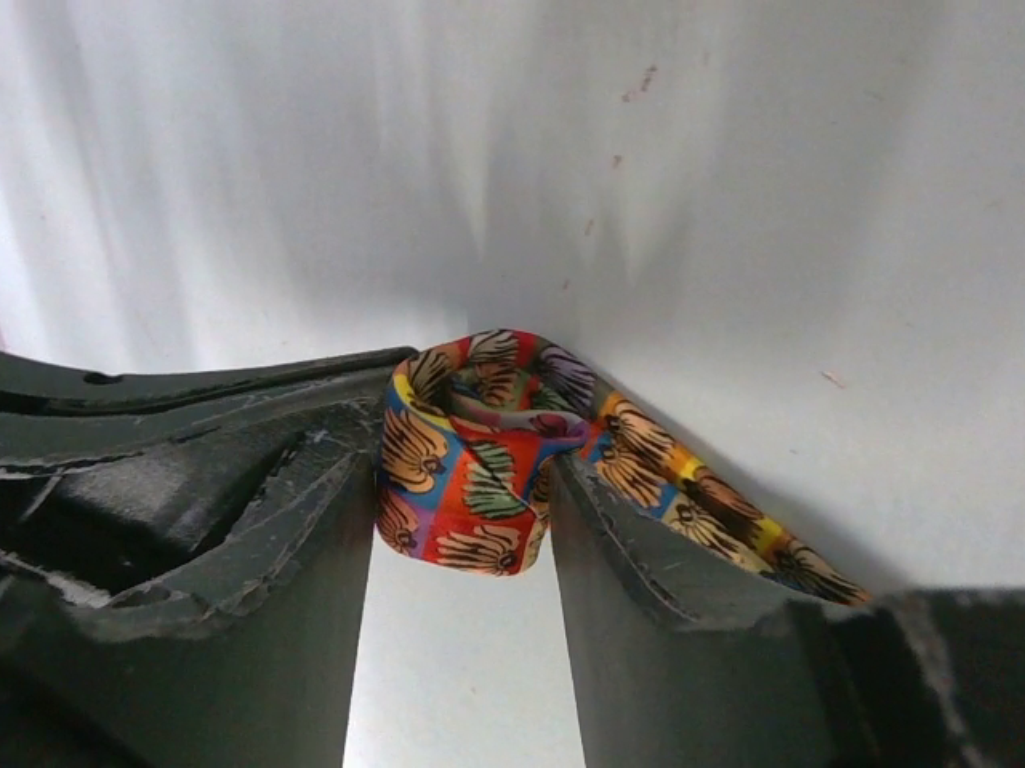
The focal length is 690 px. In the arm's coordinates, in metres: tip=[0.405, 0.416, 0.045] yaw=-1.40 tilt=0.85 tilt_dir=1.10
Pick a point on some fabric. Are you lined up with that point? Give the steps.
Fabric: at (478, 428)
Where the gripper would land if lowered straight down: (459, 467)
Offset right in the image ≈ 0.009 m
Offset up in the image ≈ 0.015 m
Image right, in the arm's axes = (cos(yaw), sin(yaw)) = (cos(-1.40), sin(-1.40)) = (0.170, -0.985)
Image up, in the arm's axes = (-sin(yaw), cos(yaw)) = (0.985, 0.170)
Move = offset right × image right + offset up × image up = 0.009 × (0.170, -0.985) + 0.015 × (0.985, 0.170) = (0.016, -0.006) m
Target = tip + move = (0.405, 0.416) + (0.016, -0.006) = (0.421, 0.410) m
Length of the move = √(0.016² + (-0.006)²) = 0.017 m
Lined up (within 0.02 m)? 0.017 < 0.02, so yes
